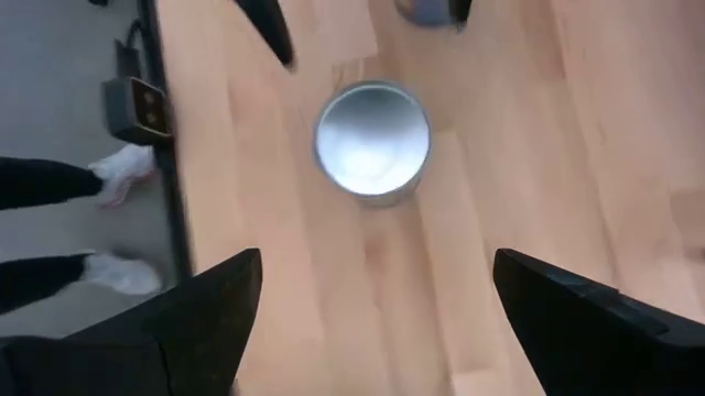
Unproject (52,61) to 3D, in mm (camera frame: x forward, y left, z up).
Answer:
(1308, 1103, 519)

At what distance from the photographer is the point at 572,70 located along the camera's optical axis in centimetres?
28.2

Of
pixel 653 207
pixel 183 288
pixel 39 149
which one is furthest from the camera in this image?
pixel 39 149

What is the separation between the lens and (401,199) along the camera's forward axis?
0.290 metres

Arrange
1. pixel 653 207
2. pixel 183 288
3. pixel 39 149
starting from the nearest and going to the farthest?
pixel 183 288
pixel 653 207
pixel 39 149

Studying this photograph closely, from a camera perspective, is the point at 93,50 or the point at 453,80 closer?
the point at 453,80

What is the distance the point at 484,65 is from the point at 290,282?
239mm

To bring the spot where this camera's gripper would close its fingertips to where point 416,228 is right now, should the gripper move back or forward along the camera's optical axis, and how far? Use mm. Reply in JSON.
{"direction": "forward", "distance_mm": 178}

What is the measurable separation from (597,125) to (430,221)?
0.150 meters

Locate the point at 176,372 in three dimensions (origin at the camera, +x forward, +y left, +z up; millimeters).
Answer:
(63, 31, -31)

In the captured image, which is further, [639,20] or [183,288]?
[639,20]

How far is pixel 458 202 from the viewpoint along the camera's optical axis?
28.4cm

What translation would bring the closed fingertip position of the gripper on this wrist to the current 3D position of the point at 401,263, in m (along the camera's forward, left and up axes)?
(0.177, -0.030, -0.031)

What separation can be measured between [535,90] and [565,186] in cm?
8.0

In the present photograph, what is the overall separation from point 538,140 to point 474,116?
0.174ft

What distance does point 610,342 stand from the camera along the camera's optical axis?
6.5 cm

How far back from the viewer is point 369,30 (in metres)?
0.304

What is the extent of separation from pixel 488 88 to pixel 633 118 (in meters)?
0.112

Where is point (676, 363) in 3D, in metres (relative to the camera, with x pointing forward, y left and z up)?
(0.054, -0.050, -0.025)

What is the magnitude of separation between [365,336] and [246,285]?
0.216 metres

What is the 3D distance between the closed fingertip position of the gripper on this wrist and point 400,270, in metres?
0.183

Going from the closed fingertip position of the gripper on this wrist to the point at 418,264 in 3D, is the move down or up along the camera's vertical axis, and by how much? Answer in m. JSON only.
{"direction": "down", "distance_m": 0.032}

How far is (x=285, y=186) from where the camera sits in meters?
0.302

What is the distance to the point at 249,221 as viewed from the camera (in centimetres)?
30.3

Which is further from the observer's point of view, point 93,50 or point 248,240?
point 93,50

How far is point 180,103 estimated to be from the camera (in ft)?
1.051

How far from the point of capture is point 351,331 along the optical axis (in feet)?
0.940
